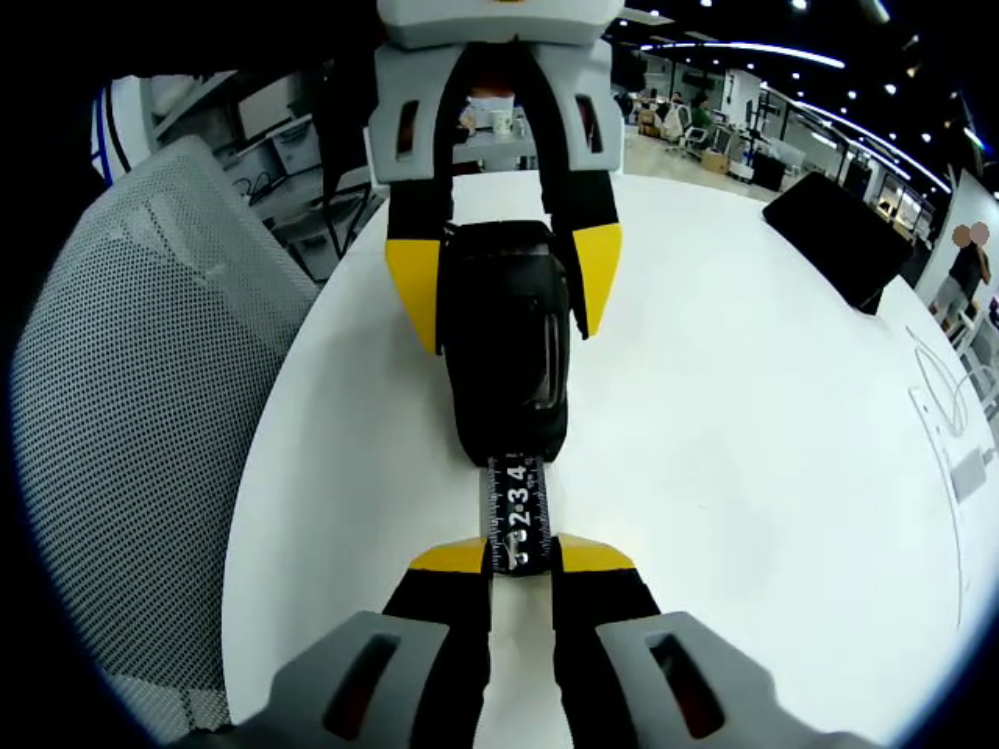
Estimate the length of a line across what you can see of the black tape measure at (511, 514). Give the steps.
Actual size ≈ 2.3 cm
Edges: (489, 516), (547, 513)
Size in pixels = √((547 - 489)² + (516 - 513)²) = 58 px
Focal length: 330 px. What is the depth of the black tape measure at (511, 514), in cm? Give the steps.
Depth = focal length × actual size / size in pixels = 330 × 2.3 / 58 = 13.1 cm
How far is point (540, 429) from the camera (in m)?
0.124
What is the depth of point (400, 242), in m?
0.108
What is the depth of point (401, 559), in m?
0.119
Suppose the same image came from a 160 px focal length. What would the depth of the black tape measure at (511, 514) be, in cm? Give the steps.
Depth = focal length × actual size / size in pixels = 160 × 2.3 / 58 = 6.3 cm
